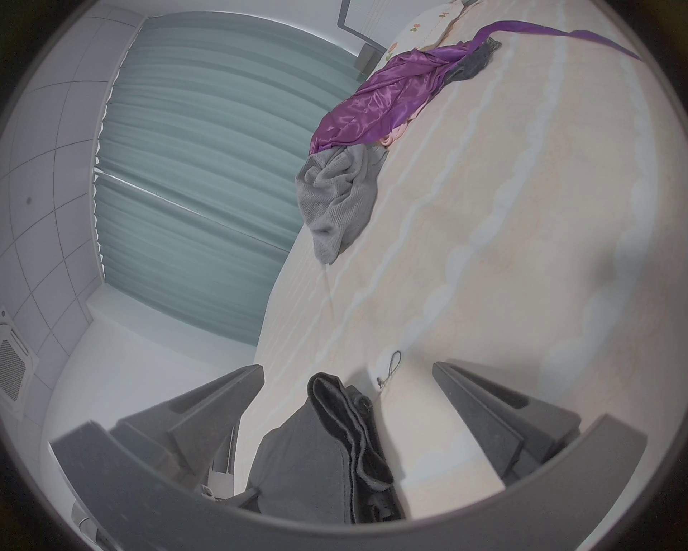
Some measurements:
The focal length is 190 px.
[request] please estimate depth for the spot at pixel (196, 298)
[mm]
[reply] 1830 mm
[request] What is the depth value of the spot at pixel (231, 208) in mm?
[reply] 1376 mm
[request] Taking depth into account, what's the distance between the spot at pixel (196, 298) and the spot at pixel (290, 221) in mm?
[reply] 1501 mm
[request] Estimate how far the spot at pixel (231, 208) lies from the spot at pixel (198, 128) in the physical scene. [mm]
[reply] 723 mm
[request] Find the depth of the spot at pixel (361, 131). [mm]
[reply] 285 mm
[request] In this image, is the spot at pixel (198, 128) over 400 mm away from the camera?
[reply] yes
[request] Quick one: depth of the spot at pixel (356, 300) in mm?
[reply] 203 mm
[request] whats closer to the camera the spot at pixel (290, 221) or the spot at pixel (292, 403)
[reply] the spot at pixel (292, 403)
